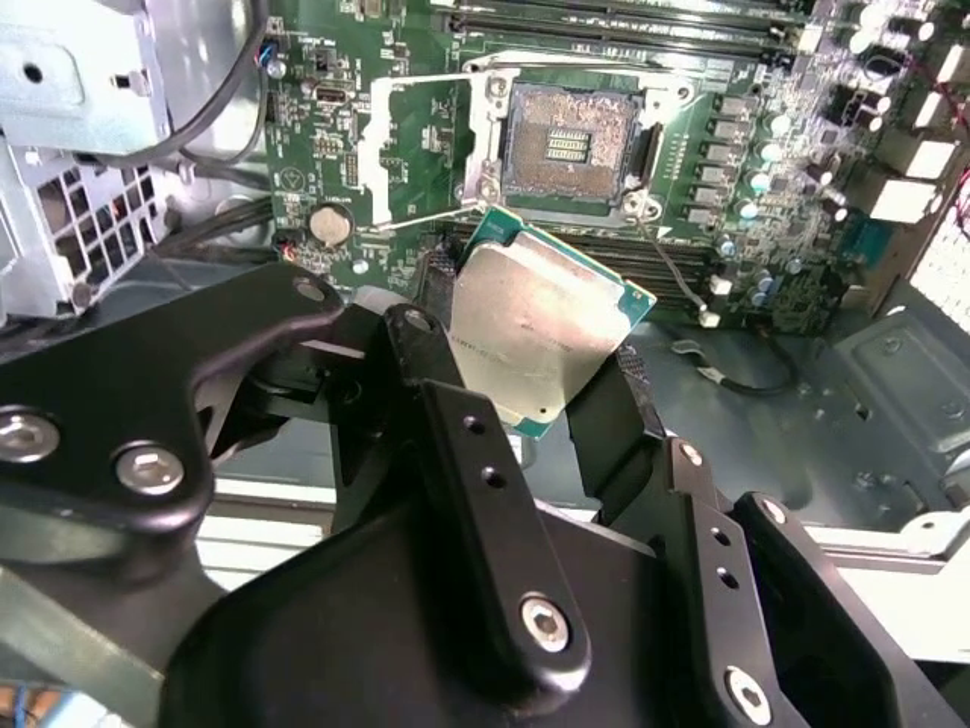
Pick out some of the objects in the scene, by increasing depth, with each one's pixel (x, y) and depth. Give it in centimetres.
black cable: [182, 137], 21.9 cm
green computer motherboard: [775, 150], 27.4 cm
black cable: [209, 163], 30.4 cm
black cable: [255, 181], 31.0 cm
black cable: [691, 349], 31.7 cm
black cable: [214, 252], 33.4 cm

